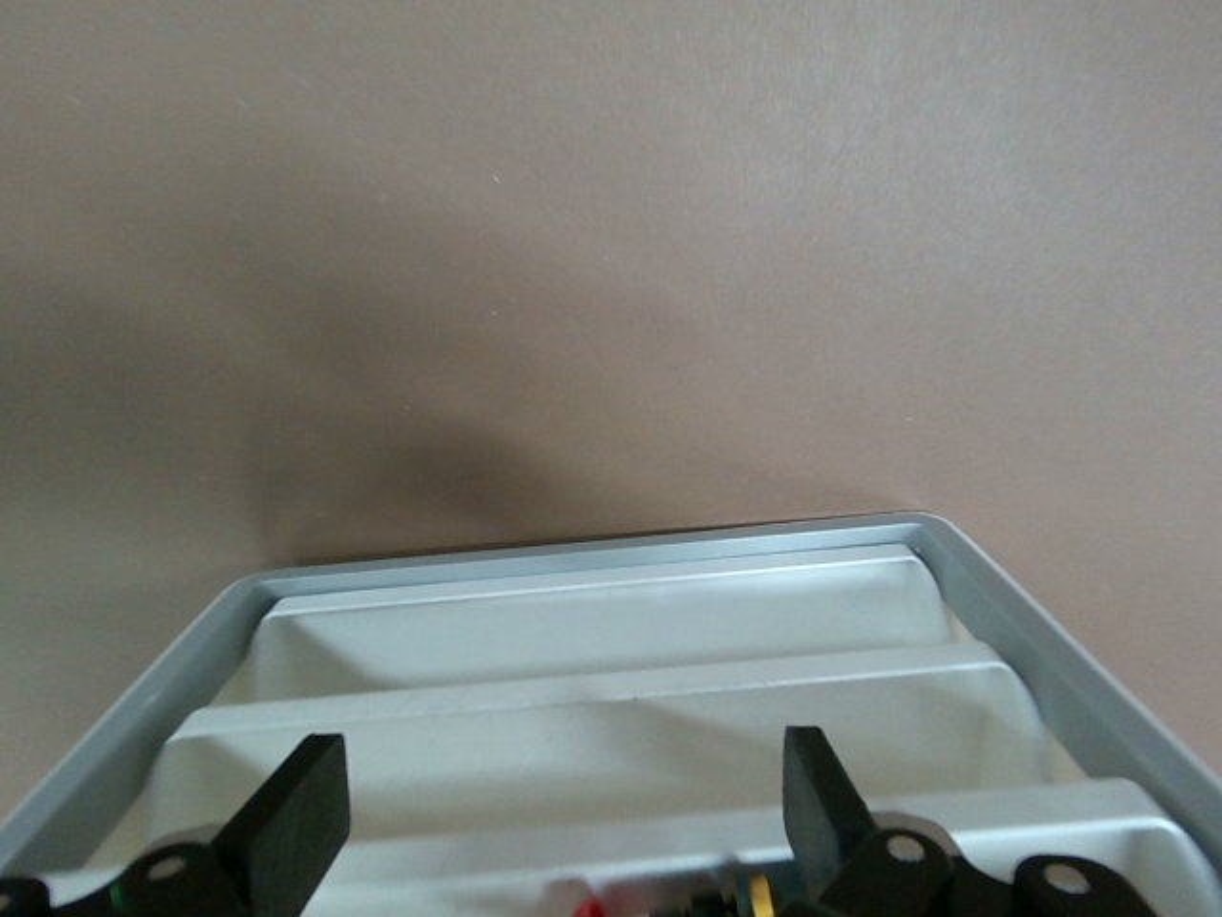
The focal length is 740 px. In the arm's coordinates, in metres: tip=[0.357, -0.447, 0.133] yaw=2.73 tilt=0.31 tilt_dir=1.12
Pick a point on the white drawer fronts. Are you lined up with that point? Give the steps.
White drawer fronts: at (573, 738)
Going straight down, the gripper lands at: (592, 494)
Gap right in the image ~ -0.002 m
Gap up in the image ~ -0.024 m
Image right, in the arm's axes = (cos(yaw), sin(yaw)) = (cos(2.73), sin(2.73)) = (-0.916, 0.400)
Image up, in the arm's axes = (-sin(yaw), cos(yaw)) = (-0.400, -0.916)
Move = gap right * image right + gap up * image up = -0.002 * (-0.916, 0.400) + (-0.024) * (-0.400, -0.916) = (0.011, 0.021) m
Goal = tip + move = (0.357, -0.447) + (0.011, 0.021) = (0.368, -0.426) m
Distance to move = sqrt(0.011**2 + 0.021**2) = 0.024 m
Lined up (within 0.02 m)? 0.024 >= 0.02, so no
